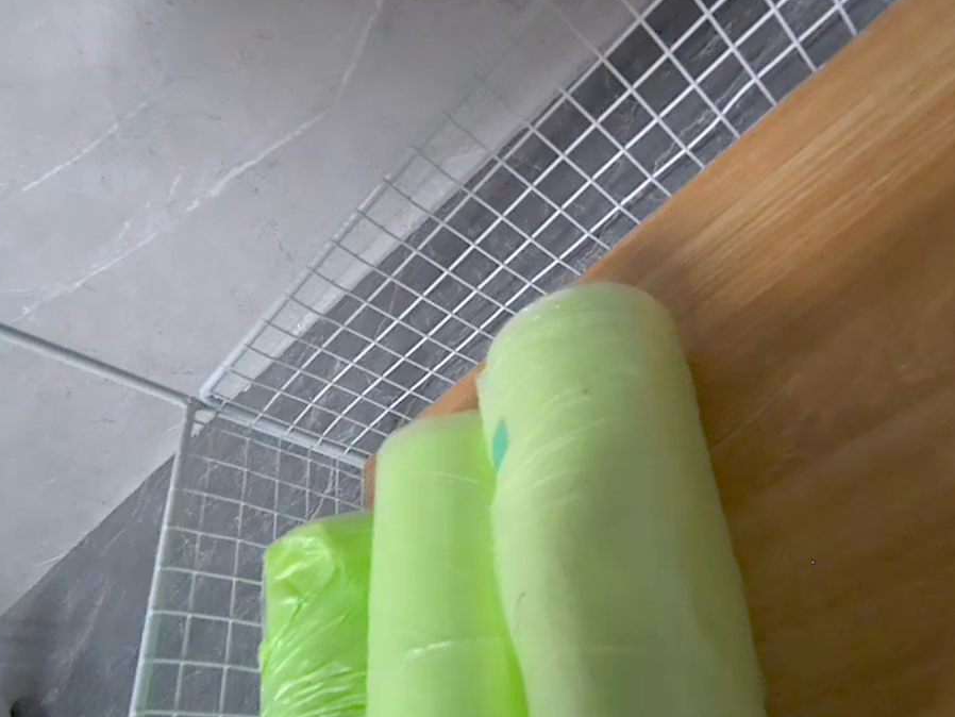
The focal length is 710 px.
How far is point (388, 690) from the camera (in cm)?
16.1
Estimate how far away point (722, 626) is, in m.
0.130
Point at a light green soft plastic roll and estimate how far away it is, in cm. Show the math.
Location: (623, 597)
Endpoints: (519, 664), (750, 632)
Size in the image = √((750 - 519)² + (664 - 632)²) = 233 px
Actual size ≈ 4.3 cm
Distance = focal length · actual size / size in the image = 710 · 4.3 / 233 = 13.1 cm
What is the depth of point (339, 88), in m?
0.320
